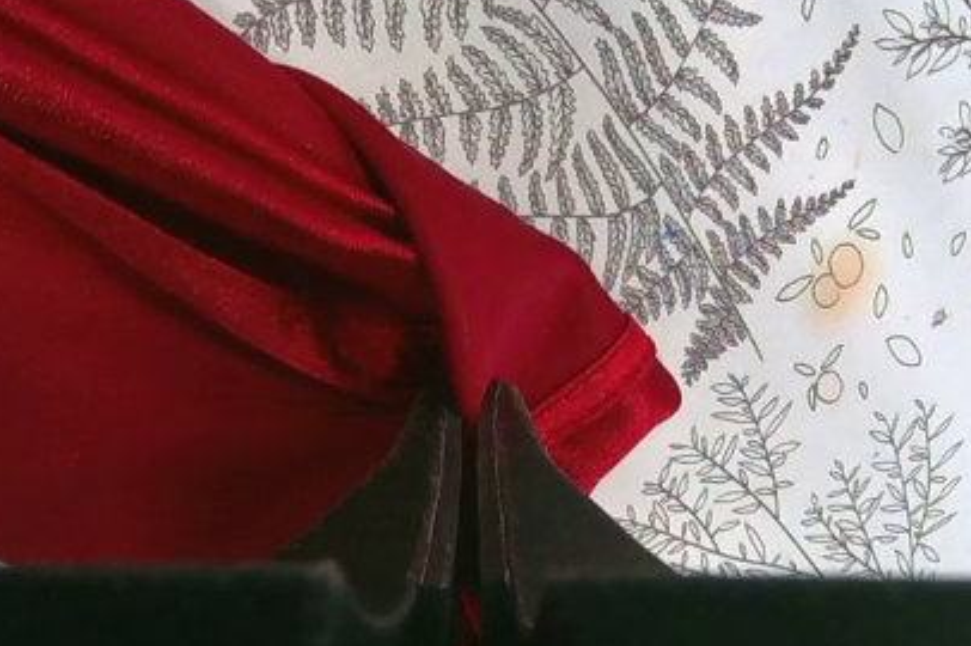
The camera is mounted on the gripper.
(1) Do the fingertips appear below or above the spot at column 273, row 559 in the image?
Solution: above
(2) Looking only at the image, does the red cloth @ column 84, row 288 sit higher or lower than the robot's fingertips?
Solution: higher
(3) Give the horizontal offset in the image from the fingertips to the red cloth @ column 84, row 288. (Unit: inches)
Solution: 2.1 left
